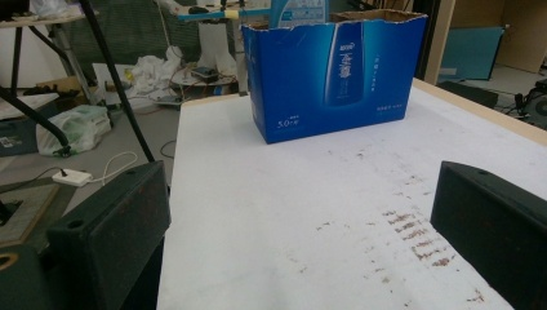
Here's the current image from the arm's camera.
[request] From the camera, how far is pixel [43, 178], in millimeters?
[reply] 1629
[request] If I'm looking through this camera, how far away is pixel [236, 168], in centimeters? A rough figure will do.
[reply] 39
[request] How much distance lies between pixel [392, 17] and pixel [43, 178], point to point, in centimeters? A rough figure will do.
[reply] 197
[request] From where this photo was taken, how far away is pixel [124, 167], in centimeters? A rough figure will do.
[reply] 170
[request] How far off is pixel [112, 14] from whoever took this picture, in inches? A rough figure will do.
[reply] 110
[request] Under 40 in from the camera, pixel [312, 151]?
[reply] Yes.
